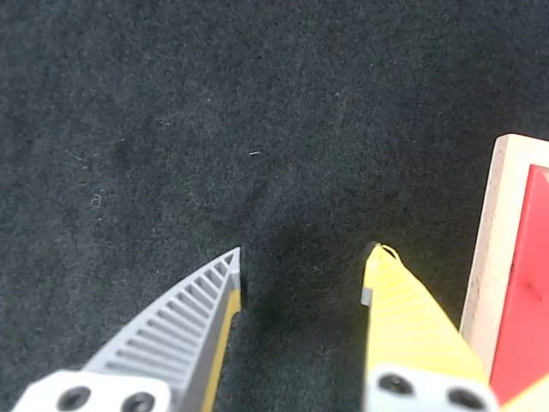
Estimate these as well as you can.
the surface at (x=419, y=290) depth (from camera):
11.0cm
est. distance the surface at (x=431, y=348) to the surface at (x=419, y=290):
2.5cm
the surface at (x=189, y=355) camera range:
8.5cm
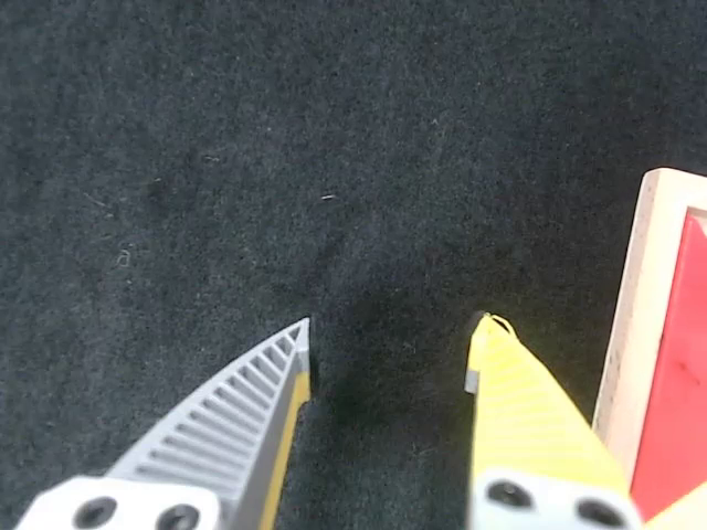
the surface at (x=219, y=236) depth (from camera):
15.0cm
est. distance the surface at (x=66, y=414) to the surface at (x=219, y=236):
6.7cm
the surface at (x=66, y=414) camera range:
14.5cm
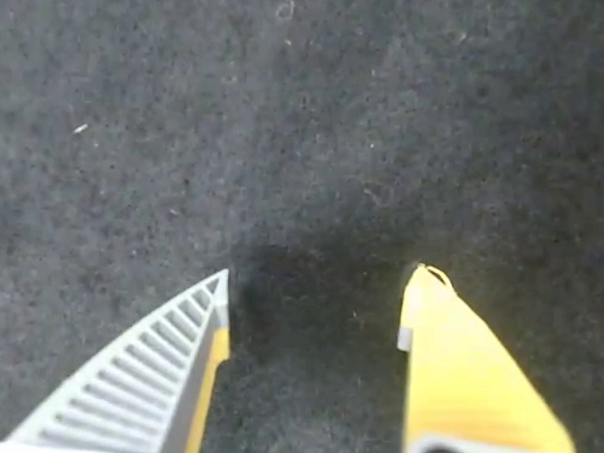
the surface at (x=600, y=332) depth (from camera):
13.3cm
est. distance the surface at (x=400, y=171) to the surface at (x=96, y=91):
7.1cm
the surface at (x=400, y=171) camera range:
12.5cm
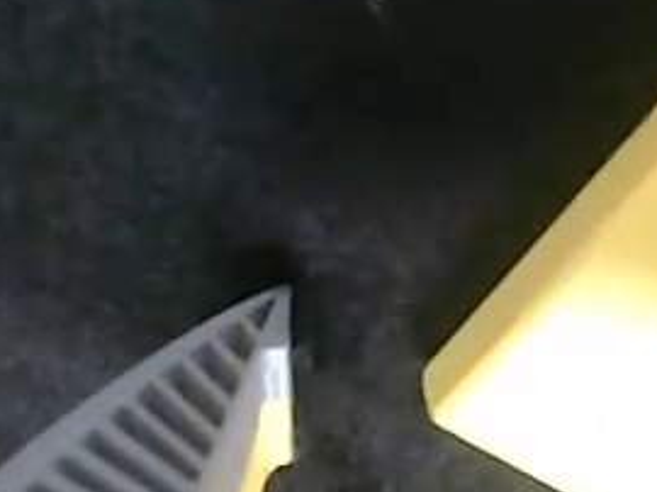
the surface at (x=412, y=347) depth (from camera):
13.3cm
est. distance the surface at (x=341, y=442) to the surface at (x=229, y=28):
5.5cm
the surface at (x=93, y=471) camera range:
9.8cm
